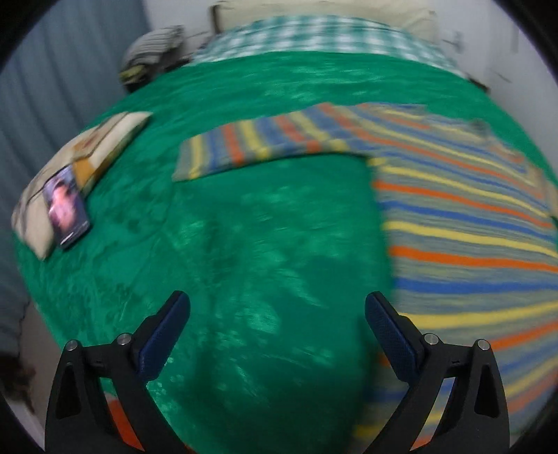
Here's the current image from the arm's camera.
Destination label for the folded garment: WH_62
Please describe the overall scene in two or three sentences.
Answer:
A striped garment with blue, yellow and orange bands is spread over a green cloth surface that resembles a bed. A phone rests on a beige fabric item at the left, and a green-and-white checked cloth lies at the far end. Two dark gripper fingers extend into the view from the bottom.
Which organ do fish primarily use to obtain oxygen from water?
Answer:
Fish primarily use their gills to obtain oxygen from water.
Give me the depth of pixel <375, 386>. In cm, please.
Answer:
Approximately 10.2cm.
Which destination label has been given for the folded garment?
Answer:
The destination label given for the folded garment is WH_62.
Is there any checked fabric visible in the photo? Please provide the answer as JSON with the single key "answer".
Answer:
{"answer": "yes"}
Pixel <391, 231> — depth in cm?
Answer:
Approximately 16.3cm.
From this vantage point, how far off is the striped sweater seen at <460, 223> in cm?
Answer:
Approximately 15.5cm.
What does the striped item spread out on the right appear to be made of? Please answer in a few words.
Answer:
Soft fabric, possibly knitted.
